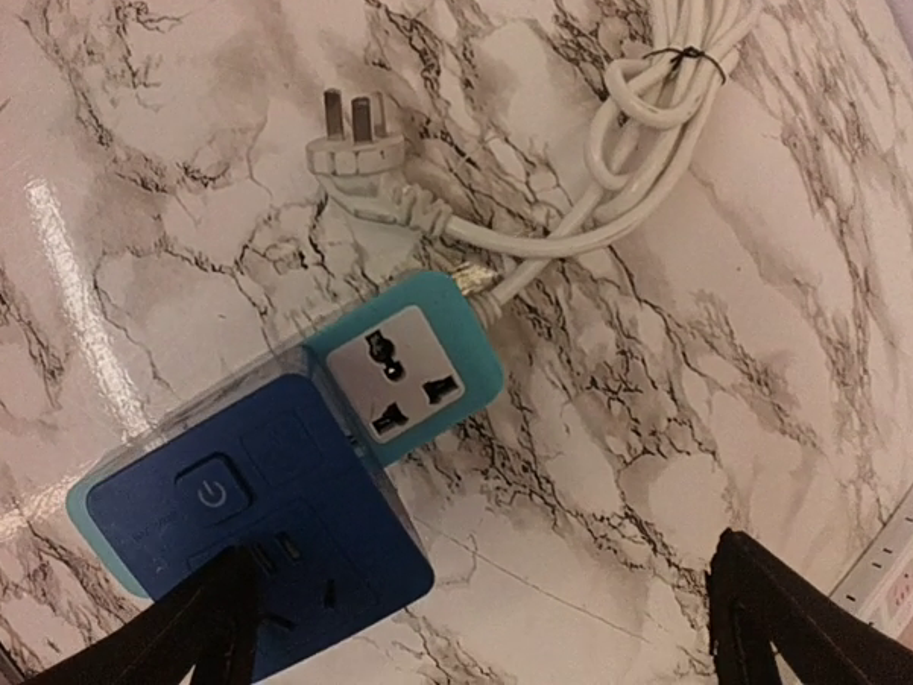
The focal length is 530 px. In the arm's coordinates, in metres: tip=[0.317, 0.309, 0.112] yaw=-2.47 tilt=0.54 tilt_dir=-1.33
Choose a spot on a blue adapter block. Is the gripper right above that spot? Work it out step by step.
Blue adapter block: at (272, 533)
Going straight down, the gripper lands at: (410, 461)
Error right in the picture ≈ -0.041 m
Error up in the picture ≈ 0.008 m (measured in the arm's xy plane; from this camera angle, the point appears below the landing spot)
Picture right, in the arm's axes = (cos(yaw), sin(yaw)) = (cos(-2.47), sin(-2.47)) = (-0.783, -0.622)
Picture up, in the arm's axes = (-sin(yaw), cos(yaw)) = (0.622, -0.783)
Move = error right × picture right + error up × picture up = -0.041 × (-0.783, -0.622) + 0.008 × (0.622, -0.783) = (0.037, 0.019) m
New position = tip + move = (0.317, 0.309) + (0.037, 0.019) = (0.354, 0.328) m
Length of the move = √(0.037² + 0.019²) = 0.042 m
Lined up (within 0.02 m)? 0.042 ≥ 0.02, so no
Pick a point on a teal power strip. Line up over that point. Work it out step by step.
Teal power strip: at (432, 298)
Going straight down, the gripper lands at: (410, 461)
Error right in the picture ≈ 0.003 m
Error up in the picture ≈ 0.060 m
Picture right, in the arm's axes = (cos(yaw), sin(yaw)) = (cos(-2.47), sin(-2.47)) = (-0.783, -0.622)
Picture up, in the arm's axes = (-sin(yaw), cos(yaw)) = (0.622, -0.783)
Move = error right × picture right + error up × picture up = 0.003 × (-0.783, -0.622) + 0.060 × (0.622, -0.783) = (0.035, -0.049) m
New position = tip + move = (0.317, 0.309) + (0.035, -0.049) = (0.352, 0.260) m
Length of the move = √(0.035² + (-0.049)²) = 0.060 m
Lined up before the move (within 0.02 m)? 0.060 ≥ 0.02, so no
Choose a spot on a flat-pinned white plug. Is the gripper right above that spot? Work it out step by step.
Flat-pinned white plug: at (344, 138)
Going straight down, the gripper lands at: (410, 461)
Error right in the picture ≈ -0.026 m
Error up in the picture ≈ 0.115 m
Picture right, in the arm's axes = (cos(yaw), sin(yaw)) = (cos(-2.47), sin(-2.47)) = (-0.783, -0.622)
Picture up, in the arm's axes = (-sin(yaw), cos(yaw)) = (0.622, -0.783)
Move = error right × picture right + error up × picture up = -0.026 × (-0.783, -0.622) + 0.115 × (0.622, -0.783) = (0.092, -0.074) m
New position = tip + move = (0.317, 0.309) + (0.092, -0.074) = (0.409, 0.235) m
Length of the move = √(0.092² + (-0.074)²) = 0.118 m
Lined up (within 0.02 m)? 0.118 ≥ 0.02, so no
